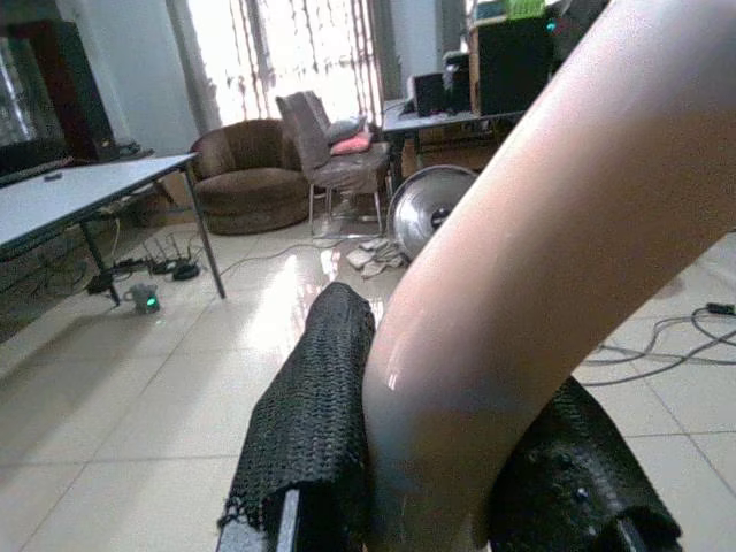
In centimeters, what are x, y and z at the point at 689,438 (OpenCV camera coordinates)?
(69.3, 36.3, 100.2)

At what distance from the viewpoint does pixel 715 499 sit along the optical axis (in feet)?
2.915

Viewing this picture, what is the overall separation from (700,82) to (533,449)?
0.050 metres

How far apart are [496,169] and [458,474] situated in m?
0.041

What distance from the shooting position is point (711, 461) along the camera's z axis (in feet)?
3.124

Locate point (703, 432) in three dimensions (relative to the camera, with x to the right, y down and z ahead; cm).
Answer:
(72.9, 35.3, 101.1)

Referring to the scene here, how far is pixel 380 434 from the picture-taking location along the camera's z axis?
2.36 inches

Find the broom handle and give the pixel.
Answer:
(518, 252)

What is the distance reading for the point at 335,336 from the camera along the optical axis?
73 millimetres

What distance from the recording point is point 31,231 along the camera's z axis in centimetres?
103.3

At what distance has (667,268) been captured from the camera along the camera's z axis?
69mm

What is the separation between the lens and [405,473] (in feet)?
0.197

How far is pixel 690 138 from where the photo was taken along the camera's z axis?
5.9 cm

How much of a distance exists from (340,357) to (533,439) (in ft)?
0.093
